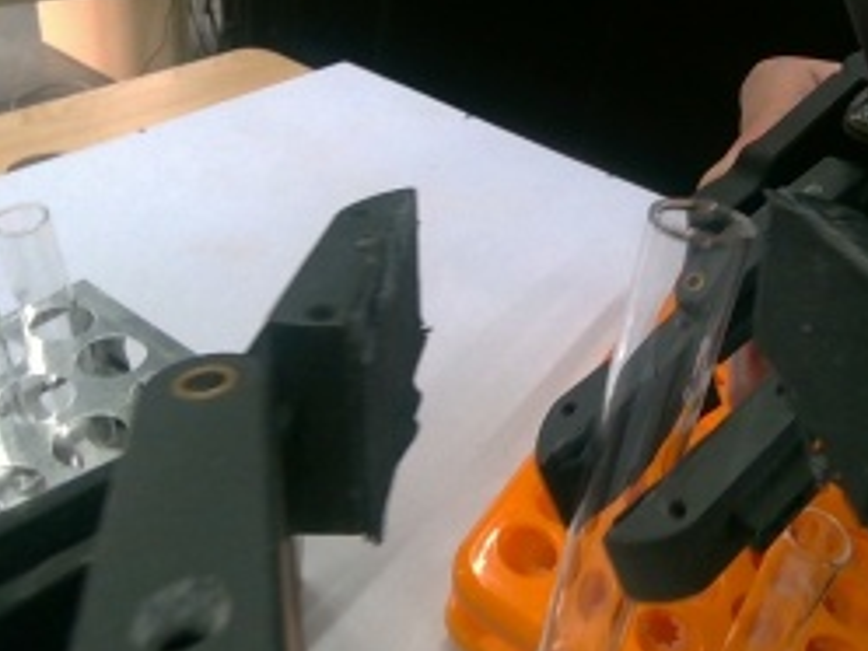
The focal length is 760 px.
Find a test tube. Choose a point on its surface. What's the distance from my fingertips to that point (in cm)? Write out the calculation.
Where the fingertips would meet: at (578, 289), depth ≈ 11.4 cm
Test tube: at (698, 232), depth ≈ 10.7 cm
Ahead = object depth − fingertip depth = 10.7 − 11.4 = -0.7 cm
Right of the fingertips ≈ 1.6 cm
Down from the fingertips ≈ -0.8 cm
Straight-line distance = √(ahead² + right² + down²) = √((-0.7)² + 1.6² + (-0.8)²) = 1.9 cm
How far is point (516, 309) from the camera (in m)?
0.403
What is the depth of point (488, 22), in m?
1.296
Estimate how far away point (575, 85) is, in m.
1.238
